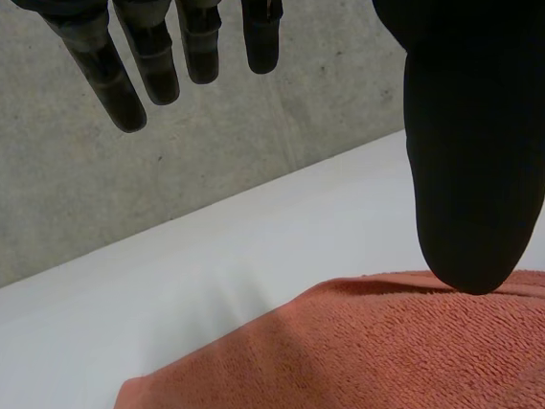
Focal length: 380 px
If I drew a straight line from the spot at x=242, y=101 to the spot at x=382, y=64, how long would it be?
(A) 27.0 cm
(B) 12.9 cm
A

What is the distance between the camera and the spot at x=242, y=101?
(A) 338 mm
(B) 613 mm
B

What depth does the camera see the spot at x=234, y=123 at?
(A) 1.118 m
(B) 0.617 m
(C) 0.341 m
B

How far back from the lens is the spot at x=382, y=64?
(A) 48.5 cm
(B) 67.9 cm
B

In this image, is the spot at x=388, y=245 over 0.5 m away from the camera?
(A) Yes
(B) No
B

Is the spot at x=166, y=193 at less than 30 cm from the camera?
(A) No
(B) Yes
A

